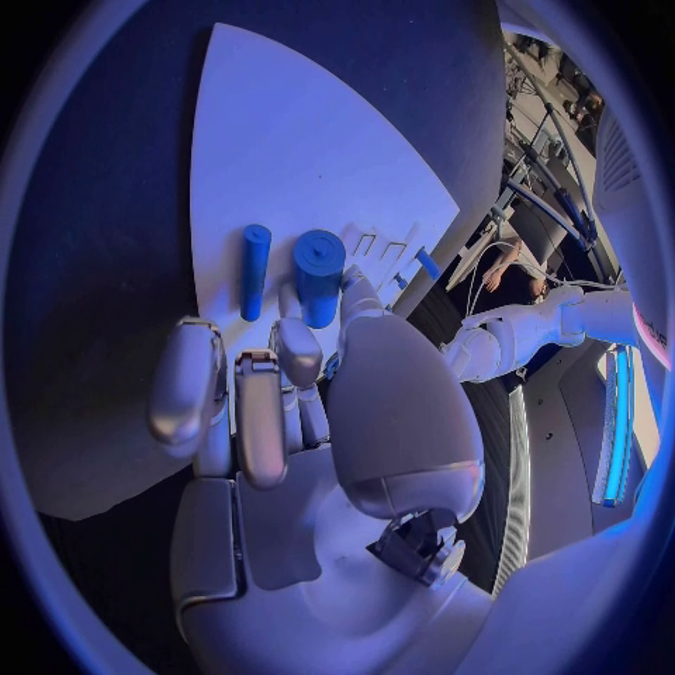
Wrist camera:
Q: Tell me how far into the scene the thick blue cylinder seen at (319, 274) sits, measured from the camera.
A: approx. 4.3 inches
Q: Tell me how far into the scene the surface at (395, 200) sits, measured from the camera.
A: approx. 5.7 inches
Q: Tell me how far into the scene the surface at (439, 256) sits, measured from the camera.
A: approx. 16.2 inches
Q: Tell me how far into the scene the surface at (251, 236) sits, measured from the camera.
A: approx. 3.1 inches
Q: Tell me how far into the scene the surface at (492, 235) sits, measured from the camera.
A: approx. 43.6 inches
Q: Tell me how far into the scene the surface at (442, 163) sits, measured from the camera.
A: approx. 5.8 inches
